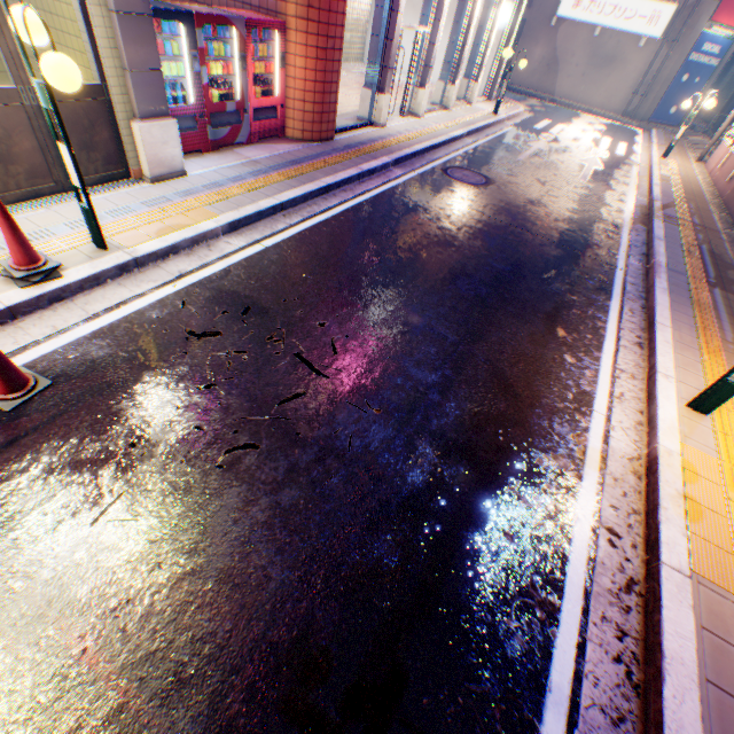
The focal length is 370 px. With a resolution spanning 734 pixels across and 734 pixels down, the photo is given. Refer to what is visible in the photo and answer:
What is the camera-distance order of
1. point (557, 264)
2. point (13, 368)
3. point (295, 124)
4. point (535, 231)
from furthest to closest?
point (295, 124), point (535, 231), point (557, 264), point (13, 368)

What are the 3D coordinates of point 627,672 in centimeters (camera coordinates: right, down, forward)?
(181, 212, 255)

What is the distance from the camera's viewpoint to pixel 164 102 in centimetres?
562

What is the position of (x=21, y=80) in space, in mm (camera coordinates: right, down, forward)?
(-4093, -3387, 4344)

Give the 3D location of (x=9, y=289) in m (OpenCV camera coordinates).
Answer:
(-3.72, -0.81, 3.82)

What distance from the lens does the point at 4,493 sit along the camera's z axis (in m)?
2.68

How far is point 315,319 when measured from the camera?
184 inches

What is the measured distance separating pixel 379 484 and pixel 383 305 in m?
2.68

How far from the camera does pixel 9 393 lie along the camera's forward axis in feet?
10.4

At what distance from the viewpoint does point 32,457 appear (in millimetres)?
2895

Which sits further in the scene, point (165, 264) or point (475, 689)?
point (165, 264)

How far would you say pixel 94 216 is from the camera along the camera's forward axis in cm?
425

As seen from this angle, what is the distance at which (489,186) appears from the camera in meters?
9.68

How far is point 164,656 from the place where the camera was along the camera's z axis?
221 cm

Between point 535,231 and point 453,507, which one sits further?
point 535,231

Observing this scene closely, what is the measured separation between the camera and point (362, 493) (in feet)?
10.3

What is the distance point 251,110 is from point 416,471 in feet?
26.8

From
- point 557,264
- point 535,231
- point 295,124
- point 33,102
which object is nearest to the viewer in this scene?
point 33,102

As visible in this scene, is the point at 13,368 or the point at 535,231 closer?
the point at 13,368

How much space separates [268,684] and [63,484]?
81.8 inches

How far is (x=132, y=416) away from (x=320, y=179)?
604 cm

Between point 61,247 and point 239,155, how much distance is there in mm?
4425

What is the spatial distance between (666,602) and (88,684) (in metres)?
3.87
